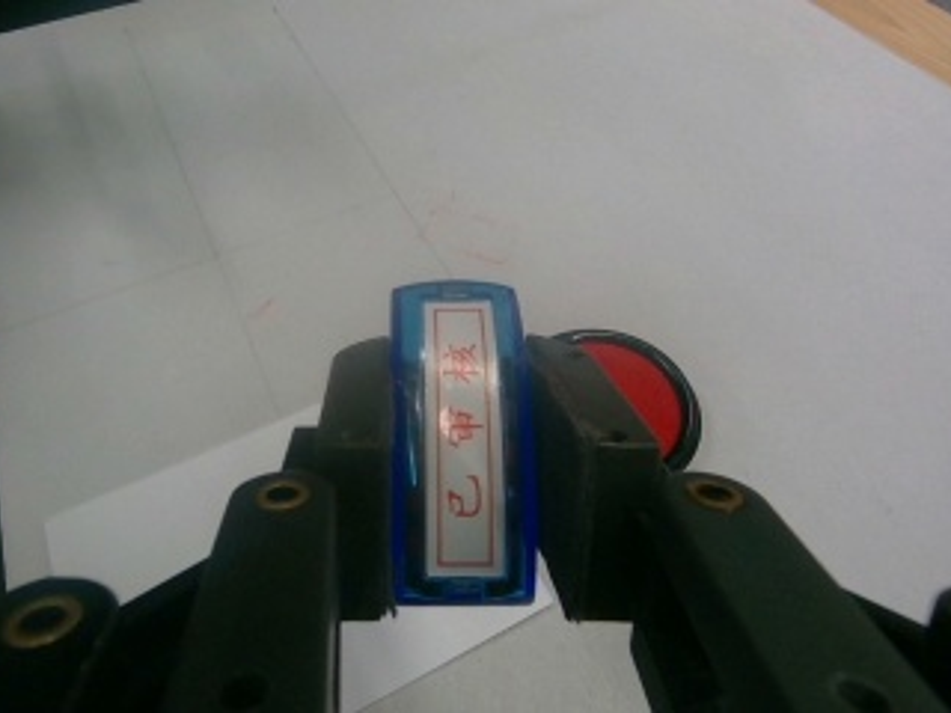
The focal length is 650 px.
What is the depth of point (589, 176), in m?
0.321
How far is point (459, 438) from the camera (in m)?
0.091
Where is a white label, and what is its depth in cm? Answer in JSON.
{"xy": [465, 464], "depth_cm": 9.0}
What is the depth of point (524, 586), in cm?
8.8
